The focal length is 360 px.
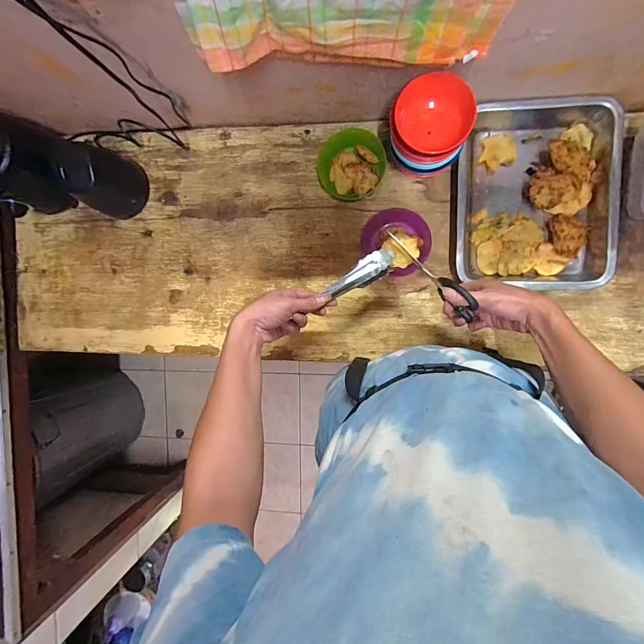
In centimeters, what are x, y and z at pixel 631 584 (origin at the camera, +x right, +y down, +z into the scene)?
(15.1, 12.8, 16.7)

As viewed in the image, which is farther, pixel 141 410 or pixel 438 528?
pixel 141 410

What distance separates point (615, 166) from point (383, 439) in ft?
1.931

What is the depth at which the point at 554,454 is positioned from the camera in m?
0.265

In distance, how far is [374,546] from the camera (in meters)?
0.201

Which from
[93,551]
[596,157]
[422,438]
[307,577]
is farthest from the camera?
[93,551]

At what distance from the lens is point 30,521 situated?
827 millimetres

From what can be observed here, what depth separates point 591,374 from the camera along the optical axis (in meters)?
0.400

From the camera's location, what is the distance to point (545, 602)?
163 millimetres

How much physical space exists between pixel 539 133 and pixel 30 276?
1026mm

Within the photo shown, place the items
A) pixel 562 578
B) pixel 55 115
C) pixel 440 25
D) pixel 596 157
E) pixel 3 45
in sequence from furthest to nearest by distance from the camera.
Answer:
pixel 55 115 → pixel 596 157 → pixel 3 45 → pixel 440 25 → pixel 562 578

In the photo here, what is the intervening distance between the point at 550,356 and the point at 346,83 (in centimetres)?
48.5

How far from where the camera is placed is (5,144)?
1.970 feet

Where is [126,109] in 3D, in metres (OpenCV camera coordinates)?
(-0.338, -0.367, 0.634)

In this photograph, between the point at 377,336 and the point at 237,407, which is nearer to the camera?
the point at 237,407

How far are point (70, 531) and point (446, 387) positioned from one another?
143.5cm

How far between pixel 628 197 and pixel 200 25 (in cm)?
67.7

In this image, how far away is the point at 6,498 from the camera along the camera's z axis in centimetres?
77.1

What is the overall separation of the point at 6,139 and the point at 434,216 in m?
0.725

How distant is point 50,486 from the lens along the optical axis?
110.3cm

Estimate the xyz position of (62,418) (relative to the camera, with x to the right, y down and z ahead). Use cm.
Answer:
(-80.7, 30.2, 113.8)

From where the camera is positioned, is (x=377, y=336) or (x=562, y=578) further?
(x=377, y=336)

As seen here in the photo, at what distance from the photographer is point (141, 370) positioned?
1.548 meters
